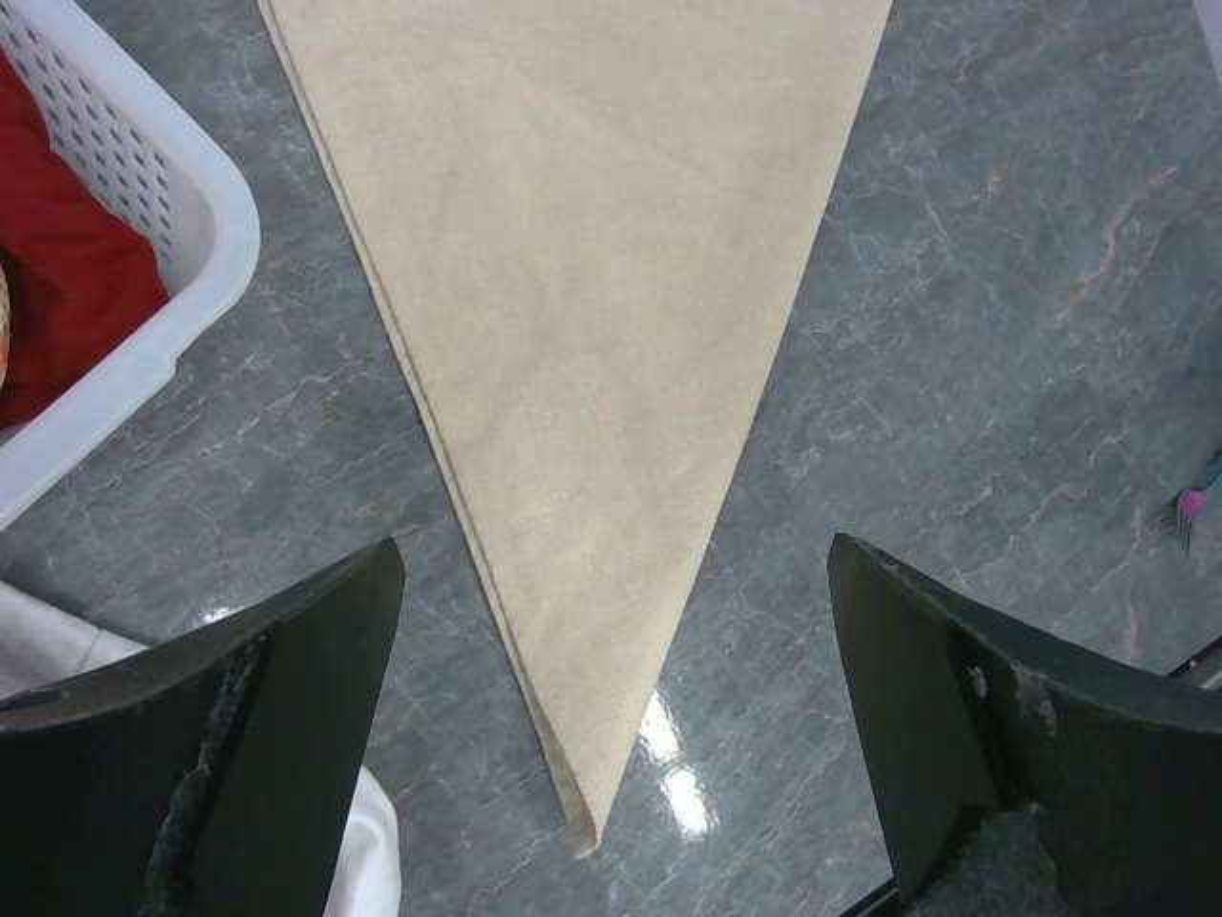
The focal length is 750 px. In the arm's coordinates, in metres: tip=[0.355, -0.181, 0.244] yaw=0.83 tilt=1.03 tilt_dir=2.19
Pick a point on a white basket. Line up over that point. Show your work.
White basket: at (146, 161)
Spot straight below the gripper: (467, 553)
Offset right in the picture ~ -0.125 m
Offset up in the picture ~ 0.137 m
Picture right, in the arm's axes = (cos(yaw), sin(yaw)) = (cos(0.83), sin(0.83)) = (0.675, 0.738)
Picture up, in the arm's axes = (-sin(yaw), cos(yaw)) = (-0.738, 0.675)
Move = offset right * picture right + offset up * picture up = -0.125 * (0.675, 0.738) + 0.137 * (-0.738, 0.675) = (-0.185, 0.000) m
Goal = tip + move = (0.355, -0.181) + (-0.185, 0.000) = (0.170, -0.181) m
Distance to move = sqrt((-0.185)**2 + 0.000**2) = 0.185 m
Lined up before moving (within 0.02 m)? 0.185 >= 0.02, so no
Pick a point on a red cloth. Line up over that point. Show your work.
Red cloth: at (86, 287)
Spot straight below the gripper: (467, 553)
Offset right in the picture ~ -0.150 m
Offset up in the picture ~ 0.099 m
Picture right, in the arm's axes = (cos(yaw), sin(yaw)) = (cos(0.83), sin(0.83)) = (0.675, 0.738)
Picture up, in the arm's axes = (-sin(yaw), cos(yaw)) = (-0.738, 0.675)
Move = offset right * picture right + offset up * picture up = -0.150 * (0.675, 0.738) + 0.099 * (-0.738, 0.675) = (-0.174, -0.044) m
Goal = tip + move = (0.355, -0.181) + (-0.174, -0.044) = (0.181, -0.225) m
Distance to move = sqrt((-0.174)**2 + (-0.044)**2) = 0.179 m
Lined up before moving (within 0.02 m)? 0.179 >= 0.02, so no
